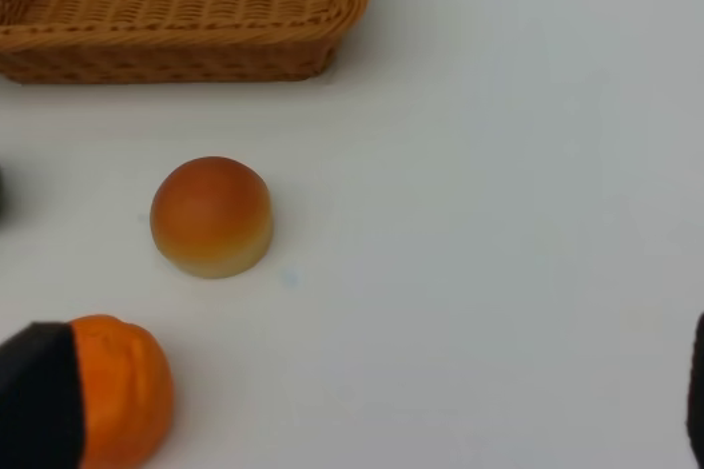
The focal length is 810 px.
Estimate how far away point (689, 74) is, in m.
0.529
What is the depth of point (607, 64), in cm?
53.9
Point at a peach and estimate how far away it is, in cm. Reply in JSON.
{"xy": [211, 214], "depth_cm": 41.9}
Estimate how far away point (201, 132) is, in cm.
52.6
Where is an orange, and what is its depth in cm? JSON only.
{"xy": [122, 389], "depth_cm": 34.5}
